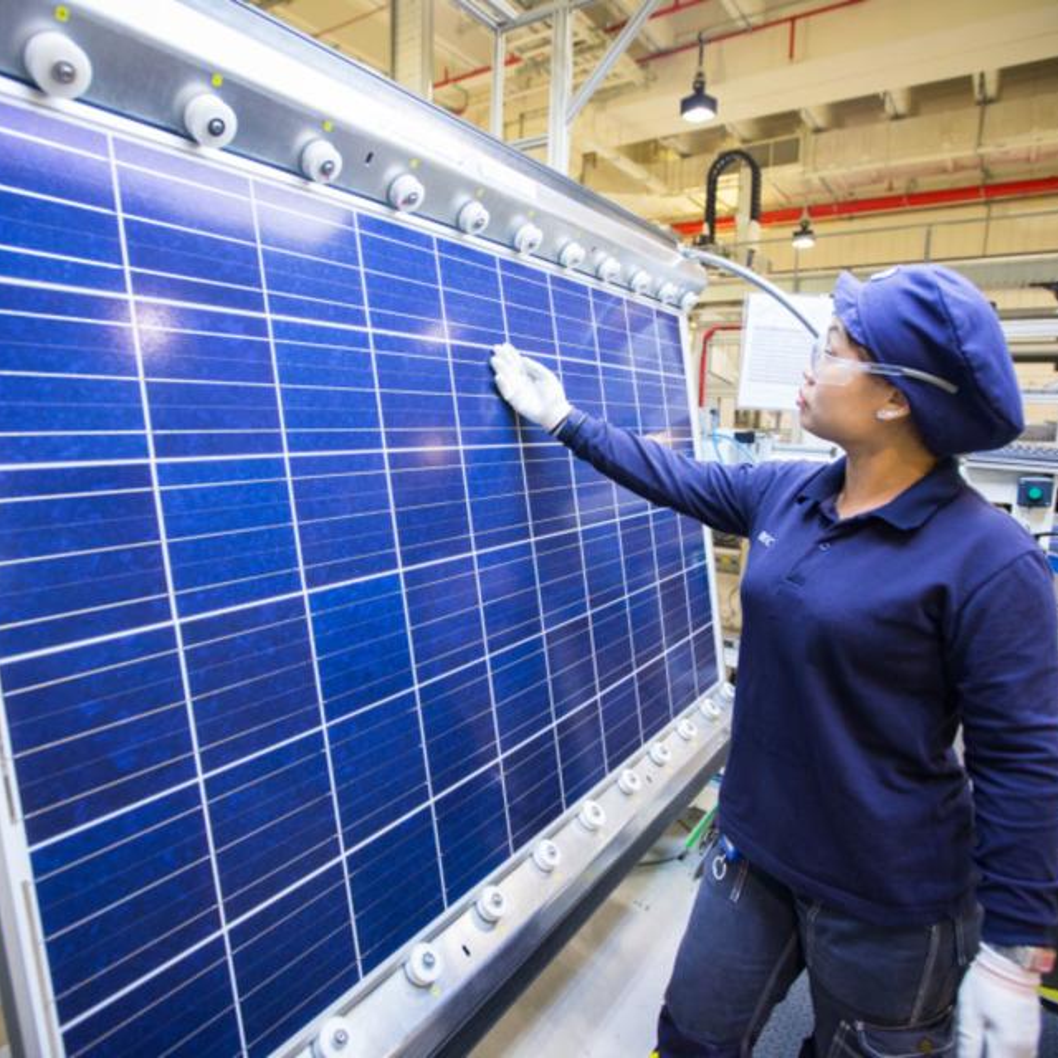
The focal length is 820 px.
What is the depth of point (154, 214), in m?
0.789
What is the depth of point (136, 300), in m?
0.769
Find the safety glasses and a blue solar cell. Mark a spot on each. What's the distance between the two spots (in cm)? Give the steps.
Safety glasses: at (863, 367), depth ≈ 90.0 cm
Blue solar cell: at (271, 822), depth ≈ 83.4 cm
Offset across the image ≈ 78.9 cm
Depth offset = 90.0 − 83.4 = 6.6 cm
Total distance = √(offset across the image² + depth offset²) = √(78.9² + 6.6²) = 79.2 cm
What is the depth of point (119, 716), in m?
0.731
